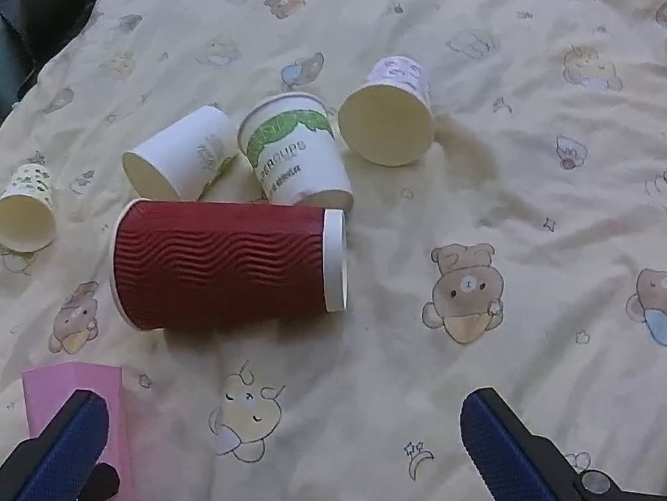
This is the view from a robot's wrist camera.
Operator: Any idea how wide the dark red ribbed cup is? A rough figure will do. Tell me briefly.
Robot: 3 in or so.
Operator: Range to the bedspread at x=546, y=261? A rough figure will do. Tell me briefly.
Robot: About 9 in from the camera.
